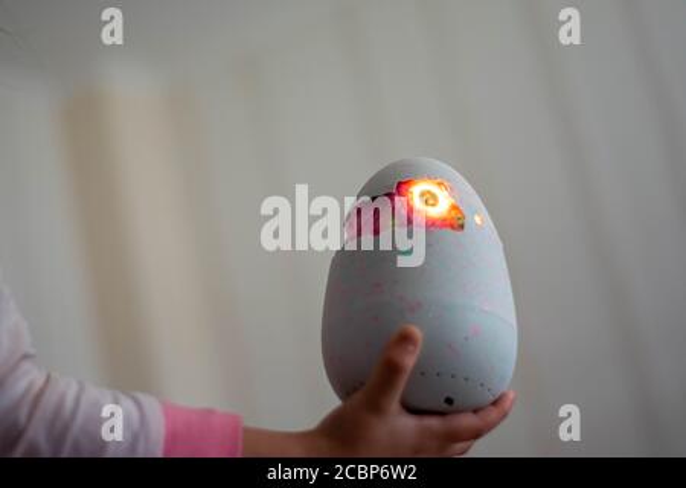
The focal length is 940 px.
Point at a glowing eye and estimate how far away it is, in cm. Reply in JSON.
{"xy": [430, 199], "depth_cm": 63.7}
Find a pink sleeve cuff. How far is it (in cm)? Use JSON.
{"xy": [201, 432], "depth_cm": 51.7}
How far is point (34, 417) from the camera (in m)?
0.505
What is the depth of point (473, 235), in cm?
63.0
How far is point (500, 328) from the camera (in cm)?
60.2
